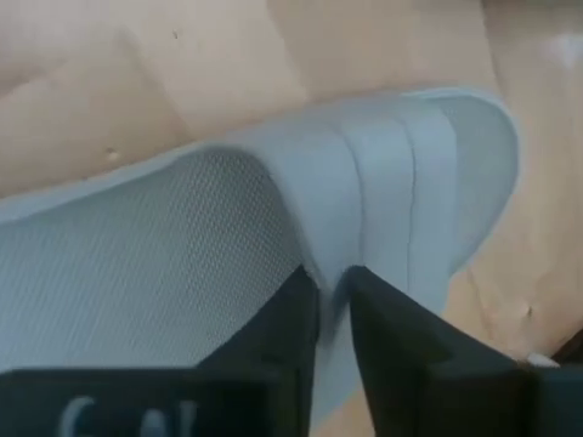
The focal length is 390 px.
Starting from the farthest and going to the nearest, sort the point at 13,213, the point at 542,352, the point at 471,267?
1. the point at 542,352
2. the point at 471,267
3. the point at 13,213

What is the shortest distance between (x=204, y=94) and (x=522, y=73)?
15.3cm

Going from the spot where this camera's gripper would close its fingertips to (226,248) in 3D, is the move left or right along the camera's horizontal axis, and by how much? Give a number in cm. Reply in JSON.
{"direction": "left", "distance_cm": 3.4}

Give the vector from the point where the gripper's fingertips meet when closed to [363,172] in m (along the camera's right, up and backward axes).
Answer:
(0.007, 0.031, 0.000)

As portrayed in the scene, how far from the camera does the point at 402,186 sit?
120 millimetres

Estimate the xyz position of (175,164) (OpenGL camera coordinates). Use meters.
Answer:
(-0.034, 0.016, -0.117)

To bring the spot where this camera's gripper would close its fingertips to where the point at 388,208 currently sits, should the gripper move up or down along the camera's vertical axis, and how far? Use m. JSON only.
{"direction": "up", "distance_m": 0.021}

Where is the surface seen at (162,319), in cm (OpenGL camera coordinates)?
(-4.3, -3.4, -13.1)

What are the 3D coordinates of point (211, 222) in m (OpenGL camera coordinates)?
(-0.025, -0.001, -0.123)

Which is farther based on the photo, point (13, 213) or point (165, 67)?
point (165, 67)

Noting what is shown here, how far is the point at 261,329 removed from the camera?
2.61 inches

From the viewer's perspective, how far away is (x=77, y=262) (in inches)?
4.55

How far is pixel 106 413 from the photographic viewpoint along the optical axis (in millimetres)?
35

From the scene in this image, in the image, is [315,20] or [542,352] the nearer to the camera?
[315,20]

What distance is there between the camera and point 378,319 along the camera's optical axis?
0.079 metres

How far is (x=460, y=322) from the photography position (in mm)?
223

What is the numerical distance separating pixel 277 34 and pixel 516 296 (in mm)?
207

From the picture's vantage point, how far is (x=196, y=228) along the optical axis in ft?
0.406

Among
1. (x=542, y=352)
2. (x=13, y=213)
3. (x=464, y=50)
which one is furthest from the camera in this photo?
(x=542, y=352)

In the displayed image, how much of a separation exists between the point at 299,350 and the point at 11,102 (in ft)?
0.379

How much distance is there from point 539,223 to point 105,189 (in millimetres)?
227

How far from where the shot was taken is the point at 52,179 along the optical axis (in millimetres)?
127

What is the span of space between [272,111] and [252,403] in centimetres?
12.5

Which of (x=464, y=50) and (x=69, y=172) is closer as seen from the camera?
(x=69, y=172)

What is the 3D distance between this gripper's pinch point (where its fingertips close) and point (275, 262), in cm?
2.7

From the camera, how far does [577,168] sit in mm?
221

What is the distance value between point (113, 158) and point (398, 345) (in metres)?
0.109
